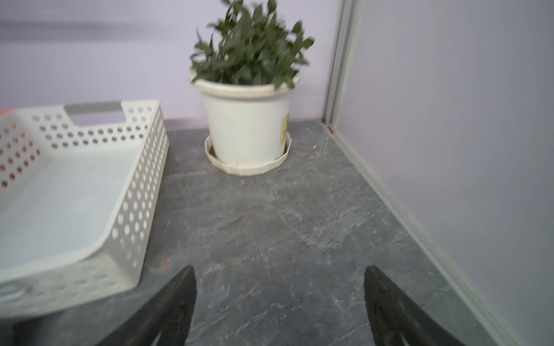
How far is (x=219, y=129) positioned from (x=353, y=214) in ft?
0.744

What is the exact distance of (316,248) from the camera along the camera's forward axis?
23.7 cm

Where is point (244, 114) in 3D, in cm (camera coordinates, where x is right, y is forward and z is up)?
(-4.3, 25.1, 6.5)

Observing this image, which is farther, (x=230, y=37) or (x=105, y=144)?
(x=105, y=144)

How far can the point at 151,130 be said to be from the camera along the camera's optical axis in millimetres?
275

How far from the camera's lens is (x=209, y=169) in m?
0.340

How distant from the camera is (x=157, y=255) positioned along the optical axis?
224mm

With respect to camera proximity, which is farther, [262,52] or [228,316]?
[262,52]

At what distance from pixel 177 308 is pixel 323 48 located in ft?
1.652

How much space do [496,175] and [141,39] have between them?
56.1 cm

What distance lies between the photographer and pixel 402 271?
0.220m

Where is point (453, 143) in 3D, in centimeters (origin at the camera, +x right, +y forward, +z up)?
(22.2, 24.5, 2.9)

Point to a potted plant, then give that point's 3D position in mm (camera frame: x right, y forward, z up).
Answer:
[248, 98], at (-36, 240, 80)

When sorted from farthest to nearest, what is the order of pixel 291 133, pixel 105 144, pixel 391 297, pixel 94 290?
pixel 291 133 → pixel 105 144 → pixel 94 290 → pixel 391 297

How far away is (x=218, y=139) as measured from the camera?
11.98 inches

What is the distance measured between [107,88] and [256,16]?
0.344 metres

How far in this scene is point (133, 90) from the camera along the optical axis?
0.399m

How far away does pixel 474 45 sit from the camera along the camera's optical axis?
8.55 inches

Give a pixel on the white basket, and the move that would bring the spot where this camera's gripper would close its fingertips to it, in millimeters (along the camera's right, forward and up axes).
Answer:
[140, 186], offset (-158, 126, 31)
